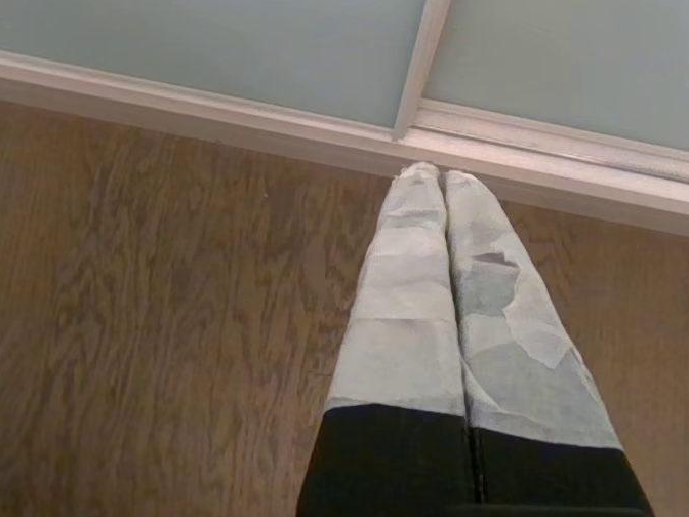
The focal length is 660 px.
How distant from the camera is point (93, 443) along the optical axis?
2.184 feet

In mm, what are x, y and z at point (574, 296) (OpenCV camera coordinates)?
(262, 43, 737)

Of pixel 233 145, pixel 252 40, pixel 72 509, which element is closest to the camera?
pixel 252 40

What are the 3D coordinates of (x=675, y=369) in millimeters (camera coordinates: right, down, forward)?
(375, 126, 728)

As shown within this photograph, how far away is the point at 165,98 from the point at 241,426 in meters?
0.349

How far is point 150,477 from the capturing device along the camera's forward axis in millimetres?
661

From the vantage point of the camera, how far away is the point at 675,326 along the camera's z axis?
0.739 meters

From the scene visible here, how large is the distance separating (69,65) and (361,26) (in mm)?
342

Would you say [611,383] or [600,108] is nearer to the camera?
[600,108]

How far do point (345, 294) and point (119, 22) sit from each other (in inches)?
13.66

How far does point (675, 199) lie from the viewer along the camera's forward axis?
68.8cm

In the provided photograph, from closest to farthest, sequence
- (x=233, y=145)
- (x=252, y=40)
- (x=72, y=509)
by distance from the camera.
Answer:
1. (x=252, y=40)
2. (x=72, y=509)
3. (x=233, y=145)

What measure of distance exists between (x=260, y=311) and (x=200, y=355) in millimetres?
76

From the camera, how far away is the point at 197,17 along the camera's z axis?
538 mm

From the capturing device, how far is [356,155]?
2.383ft

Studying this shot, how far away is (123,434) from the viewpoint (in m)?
0.669

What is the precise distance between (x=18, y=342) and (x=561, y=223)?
0.601 m

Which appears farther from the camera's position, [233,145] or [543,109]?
[233,145]

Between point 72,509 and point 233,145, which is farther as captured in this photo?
point 233,145

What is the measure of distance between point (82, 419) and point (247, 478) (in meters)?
0.175

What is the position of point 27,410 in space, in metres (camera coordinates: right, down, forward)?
(-0.314, 0.150, 0.670)

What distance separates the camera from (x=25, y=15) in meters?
0.587

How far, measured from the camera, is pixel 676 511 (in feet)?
2.266
